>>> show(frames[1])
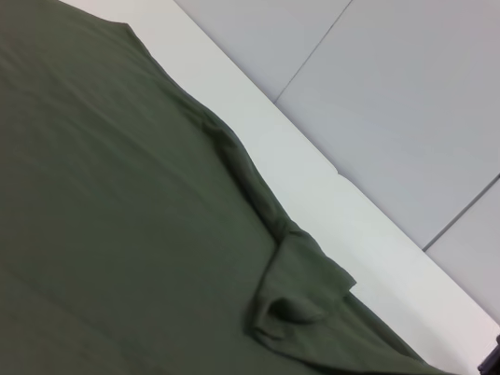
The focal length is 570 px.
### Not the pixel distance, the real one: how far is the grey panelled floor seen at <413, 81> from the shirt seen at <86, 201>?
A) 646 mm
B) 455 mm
A

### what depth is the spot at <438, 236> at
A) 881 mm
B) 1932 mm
A

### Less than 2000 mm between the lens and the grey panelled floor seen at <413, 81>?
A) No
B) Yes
B

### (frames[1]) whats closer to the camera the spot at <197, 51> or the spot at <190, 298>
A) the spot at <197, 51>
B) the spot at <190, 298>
B

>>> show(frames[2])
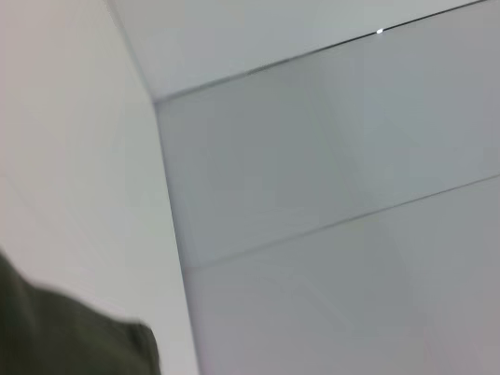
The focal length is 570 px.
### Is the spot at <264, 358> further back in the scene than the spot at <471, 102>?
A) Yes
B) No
B

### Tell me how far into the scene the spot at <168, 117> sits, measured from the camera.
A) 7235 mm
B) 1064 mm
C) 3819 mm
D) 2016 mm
B

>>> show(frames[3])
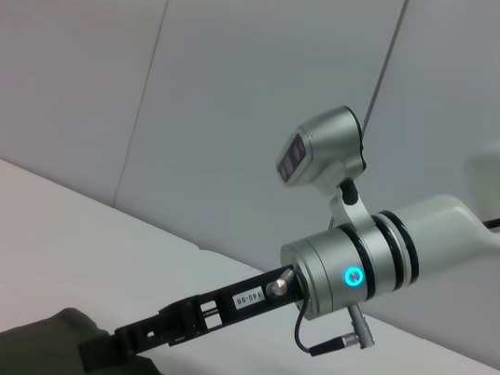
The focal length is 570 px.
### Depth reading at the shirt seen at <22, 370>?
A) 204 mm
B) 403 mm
B

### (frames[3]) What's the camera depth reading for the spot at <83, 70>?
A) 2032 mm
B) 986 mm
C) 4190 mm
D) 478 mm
B

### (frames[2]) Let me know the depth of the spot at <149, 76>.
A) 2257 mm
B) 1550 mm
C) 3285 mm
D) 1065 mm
D

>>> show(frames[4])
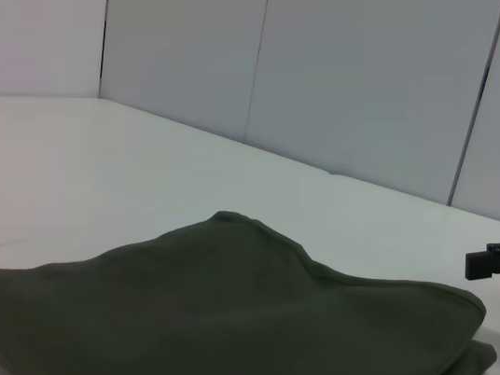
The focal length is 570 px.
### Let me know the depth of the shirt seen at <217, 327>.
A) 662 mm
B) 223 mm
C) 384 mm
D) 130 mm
C

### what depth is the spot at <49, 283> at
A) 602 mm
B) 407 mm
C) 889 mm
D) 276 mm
B

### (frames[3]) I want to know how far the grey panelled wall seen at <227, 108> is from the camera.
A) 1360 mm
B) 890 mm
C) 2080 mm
B

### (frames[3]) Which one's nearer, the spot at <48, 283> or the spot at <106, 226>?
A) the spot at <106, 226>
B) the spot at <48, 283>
B

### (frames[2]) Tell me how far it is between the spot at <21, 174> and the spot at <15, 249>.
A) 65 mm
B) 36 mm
A

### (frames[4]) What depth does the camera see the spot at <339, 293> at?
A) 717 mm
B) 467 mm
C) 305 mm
B

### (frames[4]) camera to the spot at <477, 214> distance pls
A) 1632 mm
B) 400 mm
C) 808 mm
C

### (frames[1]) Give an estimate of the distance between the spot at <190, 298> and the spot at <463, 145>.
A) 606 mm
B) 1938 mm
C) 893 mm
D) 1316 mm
A

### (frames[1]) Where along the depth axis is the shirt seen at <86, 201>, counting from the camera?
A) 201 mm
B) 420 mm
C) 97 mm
B

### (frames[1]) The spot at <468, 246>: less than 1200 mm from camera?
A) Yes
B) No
A

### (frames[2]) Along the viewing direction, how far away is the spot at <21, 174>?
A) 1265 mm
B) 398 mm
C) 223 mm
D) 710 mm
B

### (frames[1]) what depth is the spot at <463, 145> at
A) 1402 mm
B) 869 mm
B

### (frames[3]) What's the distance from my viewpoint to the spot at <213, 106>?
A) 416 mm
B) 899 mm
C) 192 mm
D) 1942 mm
B

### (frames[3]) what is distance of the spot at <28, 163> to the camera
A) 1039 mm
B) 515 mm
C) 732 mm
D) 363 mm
A

